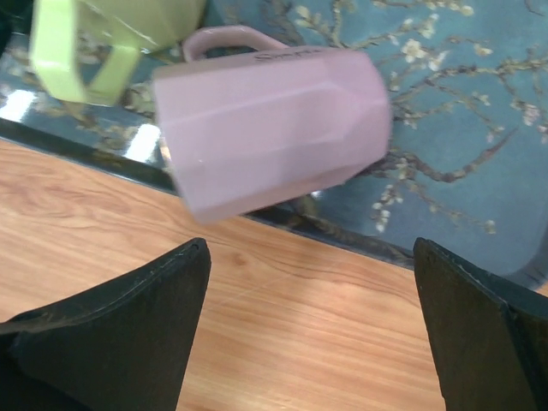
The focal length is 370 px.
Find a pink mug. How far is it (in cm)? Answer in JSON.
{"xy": [270, 128], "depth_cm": 16.9}
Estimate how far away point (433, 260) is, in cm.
12.3
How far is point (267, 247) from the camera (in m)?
0.26
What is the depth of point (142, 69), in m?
0.23
